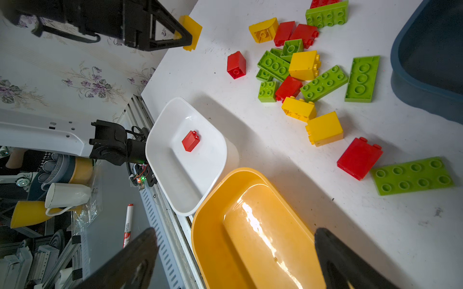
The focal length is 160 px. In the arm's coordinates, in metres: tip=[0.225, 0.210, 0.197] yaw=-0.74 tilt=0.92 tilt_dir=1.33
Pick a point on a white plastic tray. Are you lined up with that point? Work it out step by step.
White plastic tray: at (188, 174)
Going straight down, the gripper lands at: (299, 212)
Error right in the image ≈ -0.245 m
Error up in the image ≈ 0.074 m
Image right, in the arm's axes = (cos(yaw), sin(yaw)) = (cos(-0.74), sin(-0.74)) = (0.738, -0.674)
Image up, in the arm's axes = (-sin(yaw), cos(yaw)) = (0.674, 0.738)
Move = error right · image right + error up · image up = -0.245 · (0.738, -0.674) + 0.074 · (0.674, 0.738) = (-0.131, 0.220) m
New position = tip + move = (0.225, 0.210) + (-0.131, 0.220) = (0.094, 0.430) m
Length of the move = √((-0.131)² + 0.220²) = 0.256 m
Lined up (within 0.02 m)? 0.256 ≥ 0.02, so no
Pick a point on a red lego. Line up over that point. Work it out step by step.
Red lego: at (360, 155)
Going straight down, the gripper lands at: (299, 212)
Error right in the image ≈ 0.086 m
Error up in the image ≈ 0.065 m
Image right, in the arm's axes = (cos(yaw), sin(yaw)) = (cos(-0.74), sin(-0.74)) = (0.738, -0.674)
Image up, in the arm's axes = (-sin(yaw), cos(yaw)) = (0.674, 0.738)
Move = error right · image right + error up · image up = 0.086 · (0.738, -0.674) + 0.065 · (0.674, 0.738) = (0.107, -0.010) m
New position = tip + move = (0.225, 0.210) + (0.107, -0.010) = (0.332, 0.200) m
Length of the move = √(0.107² + (-0.010)²) = 0.107 m
Lined up before moving (within 0.02 m)? 0.107 ≥ 0.02, so no
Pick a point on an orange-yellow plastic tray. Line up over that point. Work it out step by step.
Orange-yellow plastic tray: at (253, 240)
Going straight down, the gripper lands at: (299, 212)
Error right in the image ≈ -0.078 m
Error up in the image ≈ -0.043 m
Image right, in the arm's axes = (cos(yaw), sin(yaw)) = (cos(-0.74), sin(-0.74)) = (0.738, -0.674)
Image up, in the arm's axes = (-sin(yaw), cos(yaw)) = (0.674, 0.738)
Move = error right · image right + error up · image up = -0.078 · (0.738, -0.674) + (-0.043) · (0.674, 0.738) = (-0.087, 0.021) m
New position = tip + move = (0.225, 0.210) + (-0.087, 0.021) = (0.138, 0.231) m
Length of the move = √((-0.087)² + 0.021²) = 0.089 m
Lined up before moving (within 0.02 m)? 0.089 ≥ 0.02, so no
